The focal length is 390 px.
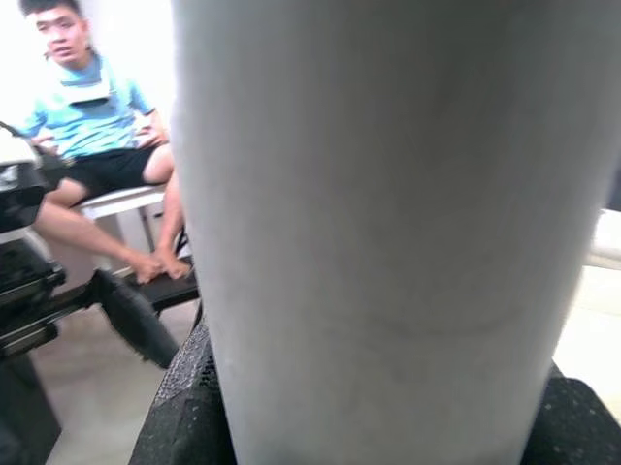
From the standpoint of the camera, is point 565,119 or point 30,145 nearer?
point 565,119

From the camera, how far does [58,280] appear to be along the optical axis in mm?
191

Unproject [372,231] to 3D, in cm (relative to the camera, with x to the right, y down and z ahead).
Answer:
(0.7, 0.0, 4.6)

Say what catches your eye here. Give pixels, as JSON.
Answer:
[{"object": "person", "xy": [91, 136]}]

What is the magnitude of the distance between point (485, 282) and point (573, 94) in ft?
0.076

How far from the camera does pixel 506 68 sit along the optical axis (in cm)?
3.9

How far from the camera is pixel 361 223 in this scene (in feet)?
0.149

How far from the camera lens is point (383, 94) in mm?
40

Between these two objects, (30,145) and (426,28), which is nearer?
(426,28)

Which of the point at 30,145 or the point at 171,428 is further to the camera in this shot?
the point at 30,145

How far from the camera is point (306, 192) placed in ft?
0.149

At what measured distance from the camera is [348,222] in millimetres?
46

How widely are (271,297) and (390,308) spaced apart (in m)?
0.016

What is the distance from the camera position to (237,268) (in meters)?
0.053

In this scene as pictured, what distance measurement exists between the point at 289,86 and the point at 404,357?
37 millimetres

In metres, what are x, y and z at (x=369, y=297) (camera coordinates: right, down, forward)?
(0.008, 0.009, 0.049)

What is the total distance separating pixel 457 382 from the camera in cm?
5.5
